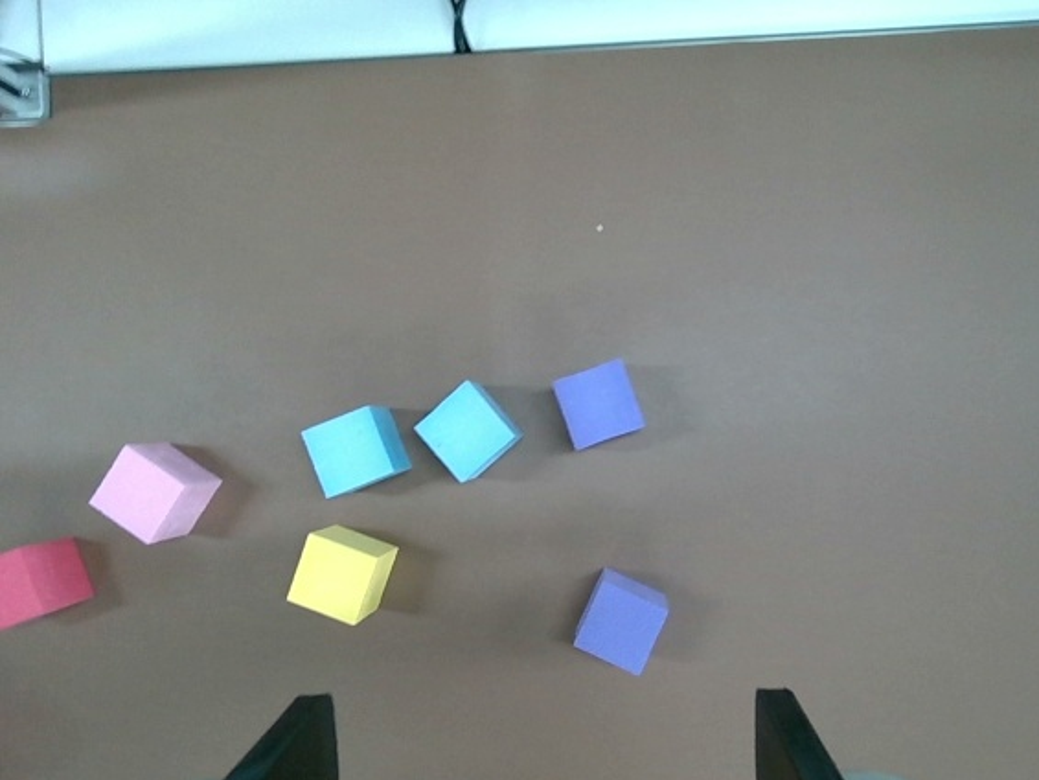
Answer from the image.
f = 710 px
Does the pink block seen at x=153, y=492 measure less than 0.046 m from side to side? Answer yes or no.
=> no
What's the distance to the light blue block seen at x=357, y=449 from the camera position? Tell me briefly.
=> The light blue block seen at x=357, y=449 has a depth from the camera of 0.591 m.
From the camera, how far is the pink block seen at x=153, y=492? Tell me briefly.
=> From the viewpoint of this photo, the pink block seen at x=153, y=492 is 0.593 m away.
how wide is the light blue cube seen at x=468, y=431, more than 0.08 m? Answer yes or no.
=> no
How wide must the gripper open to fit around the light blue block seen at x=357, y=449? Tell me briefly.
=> The true width of the light blue block seen at x=357, y=449 is 0.073 m.
